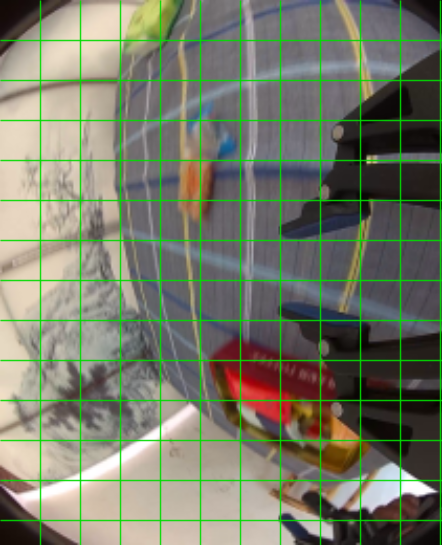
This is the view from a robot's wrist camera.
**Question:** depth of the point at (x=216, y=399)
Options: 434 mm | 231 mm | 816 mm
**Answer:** 434 mm

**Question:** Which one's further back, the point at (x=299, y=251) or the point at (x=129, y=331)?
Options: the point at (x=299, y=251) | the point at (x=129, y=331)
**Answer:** the point at (x=129, y=331)

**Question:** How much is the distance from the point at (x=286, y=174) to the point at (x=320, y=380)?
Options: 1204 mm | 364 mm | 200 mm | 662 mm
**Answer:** 200 mm

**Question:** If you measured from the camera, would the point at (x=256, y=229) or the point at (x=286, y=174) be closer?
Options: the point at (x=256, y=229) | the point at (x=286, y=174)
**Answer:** the point at (x=286, y=174)

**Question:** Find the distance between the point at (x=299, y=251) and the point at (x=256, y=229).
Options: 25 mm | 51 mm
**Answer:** 51 mm

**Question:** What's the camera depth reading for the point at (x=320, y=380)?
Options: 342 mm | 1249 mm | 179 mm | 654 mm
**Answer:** 179 mm

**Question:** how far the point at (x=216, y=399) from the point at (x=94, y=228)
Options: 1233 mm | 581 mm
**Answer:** 581 mm

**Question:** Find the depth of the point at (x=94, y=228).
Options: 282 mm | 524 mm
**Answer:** 524 mm

